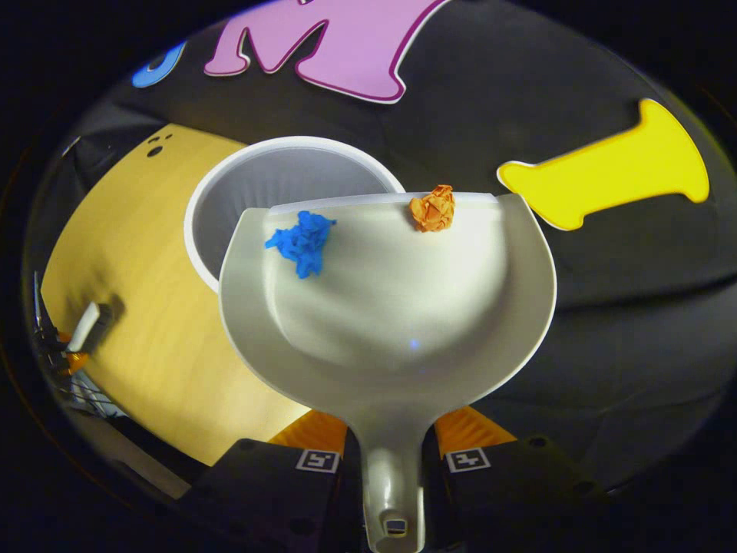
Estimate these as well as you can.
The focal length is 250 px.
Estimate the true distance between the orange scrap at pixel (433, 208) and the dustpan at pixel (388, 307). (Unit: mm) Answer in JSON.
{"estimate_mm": 82}

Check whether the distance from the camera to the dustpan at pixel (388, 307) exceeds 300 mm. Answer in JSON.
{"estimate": false}

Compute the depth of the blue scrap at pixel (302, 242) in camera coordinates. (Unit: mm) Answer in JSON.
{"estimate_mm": 165}

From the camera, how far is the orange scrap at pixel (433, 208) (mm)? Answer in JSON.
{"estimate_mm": 158}

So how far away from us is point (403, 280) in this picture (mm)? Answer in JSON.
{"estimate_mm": 157}

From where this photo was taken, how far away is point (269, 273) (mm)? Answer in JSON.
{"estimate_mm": 168}

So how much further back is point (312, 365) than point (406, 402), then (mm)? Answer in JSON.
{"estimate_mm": 30}

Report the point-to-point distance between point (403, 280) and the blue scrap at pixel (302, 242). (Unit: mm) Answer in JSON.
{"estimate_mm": 75}

